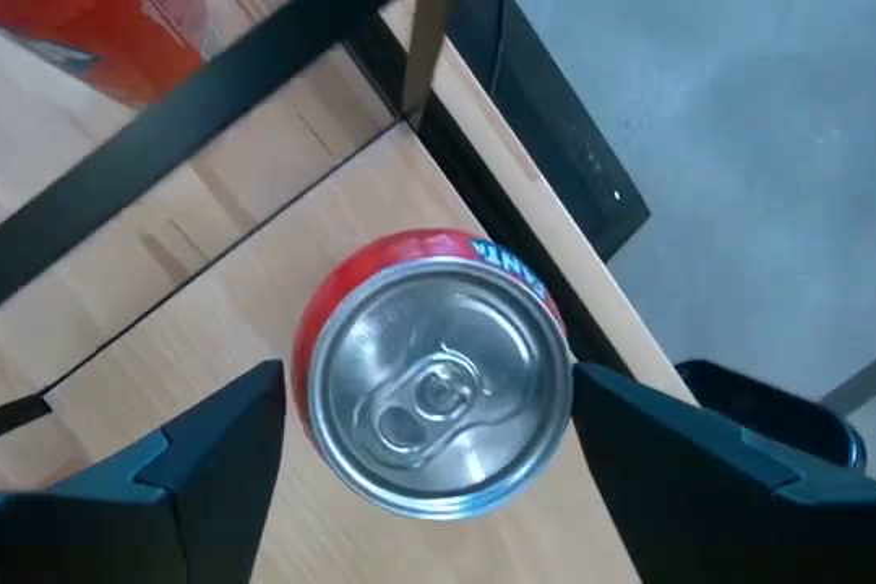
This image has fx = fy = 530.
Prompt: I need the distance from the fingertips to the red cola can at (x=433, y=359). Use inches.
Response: about 0.3 inches

